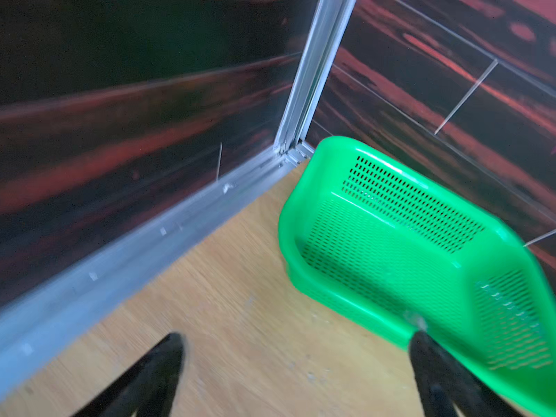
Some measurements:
How far into the scene is the surface at (199, 80), counting from the camera?
Answer:
roughly 28.1 centimeters
How far into the scene is the surface at (410, 274), counting from the camera?
Answer:
roughly 38.2 centimeters
How far into the scene is the surface at (140, 60), counting from the camera?
Answer:
roughly 22.1 centimeters
How far into the scene is the surface at (518, 142), counting from the camera?
Answer:
roughly 29.5 centimeters
How far into the scene is the surface at (203, 307), counting from the camera?
Answer:
roughly 27.2 centimeters
How far into the scene is the surface at (224, 99), counting from the camera?
Answer:
roughly 32.7 centimeters
Give me the depth of the surface at (505, 242).
Answer:
roughly 35.4 centimeters
Between the surface at (224, 99) and the surface at (518, 142), how far is it?
Answer:
roughly 40.1 centimeters
